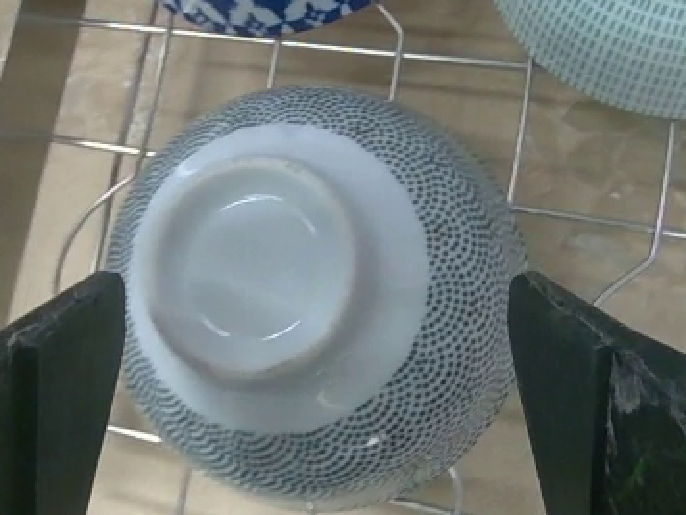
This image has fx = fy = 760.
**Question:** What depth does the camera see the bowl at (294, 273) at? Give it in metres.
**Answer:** Maybe 0.158 metres.

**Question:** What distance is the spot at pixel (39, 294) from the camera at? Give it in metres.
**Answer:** I'd estimate 0.290 metres.

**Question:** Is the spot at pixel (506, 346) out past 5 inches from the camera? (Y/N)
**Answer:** Y

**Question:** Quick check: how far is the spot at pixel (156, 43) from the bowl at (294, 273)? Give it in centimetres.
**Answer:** They're about 17.3 centimetres apart.

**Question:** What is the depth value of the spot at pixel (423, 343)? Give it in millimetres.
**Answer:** Maybe 164 millimetres.

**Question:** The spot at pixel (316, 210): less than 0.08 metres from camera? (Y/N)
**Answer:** N

